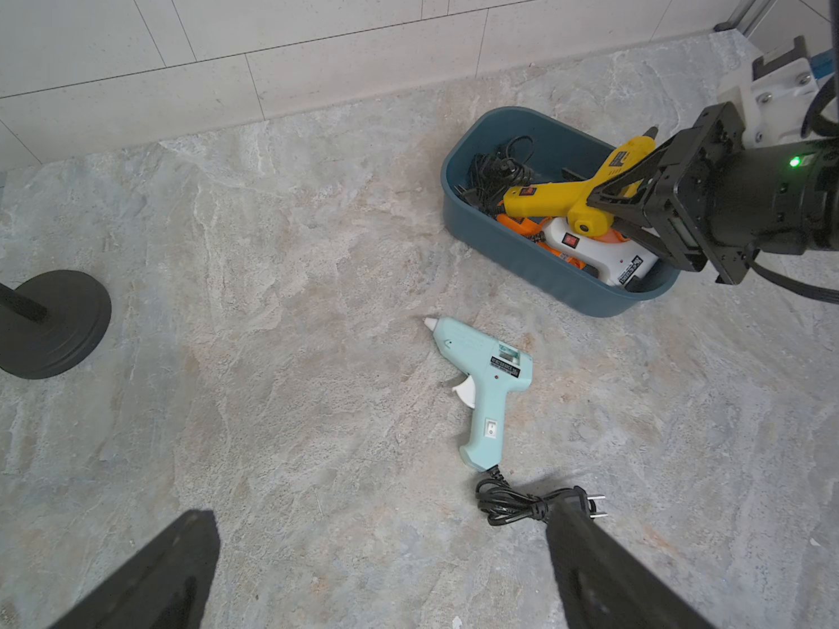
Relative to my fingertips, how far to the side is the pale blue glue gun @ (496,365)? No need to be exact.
right: 10 cm
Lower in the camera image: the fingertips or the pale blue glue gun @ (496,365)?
the fingertips
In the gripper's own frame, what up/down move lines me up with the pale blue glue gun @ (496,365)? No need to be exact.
down: 11 cm
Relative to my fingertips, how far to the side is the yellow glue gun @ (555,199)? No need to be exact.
right: 17 cm
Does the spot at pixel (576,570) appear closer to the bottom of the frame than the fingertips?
yes
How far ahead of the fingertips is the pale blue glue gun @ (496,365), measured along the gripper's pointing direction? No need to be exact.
around 22 cm
